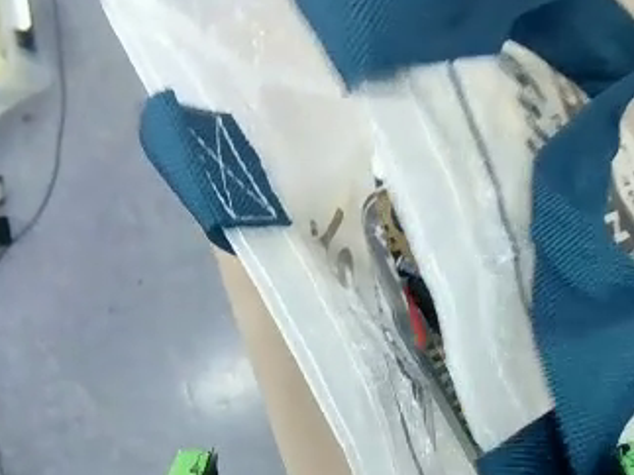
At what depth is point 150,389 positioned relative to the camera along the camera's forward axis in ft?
5.326

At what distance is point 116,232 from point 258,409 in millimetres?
524

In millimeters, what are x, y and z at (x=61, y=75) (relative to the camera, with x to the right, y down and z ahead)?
(-633, -402, 1659)

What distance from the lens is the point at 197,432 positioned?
5.194 ft

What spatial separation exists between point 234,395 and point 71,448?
527mm

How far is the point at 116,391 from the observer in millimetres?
1658

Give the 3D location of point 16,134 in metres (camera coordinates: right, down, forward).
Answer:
(-0.769, -0.270, 1.704)

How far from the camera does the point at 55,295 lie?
1.696 metres

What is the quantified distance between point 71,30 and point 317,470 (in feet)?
4.834

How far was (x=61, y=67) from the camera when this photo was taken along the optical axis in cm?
165.8

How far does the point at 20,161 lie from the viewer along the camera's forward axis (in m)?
1.703

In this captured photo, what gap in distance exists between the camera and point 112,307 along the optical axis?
64.69 inches

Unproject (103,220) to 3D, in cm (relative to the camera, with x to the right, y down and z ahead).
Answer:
(-50.7, -4.5, 163.7)

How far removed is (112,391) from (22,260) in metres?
0.410

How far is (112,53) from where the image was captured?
1614 millimetres

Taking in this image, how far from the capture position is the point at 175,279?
158.4 cm
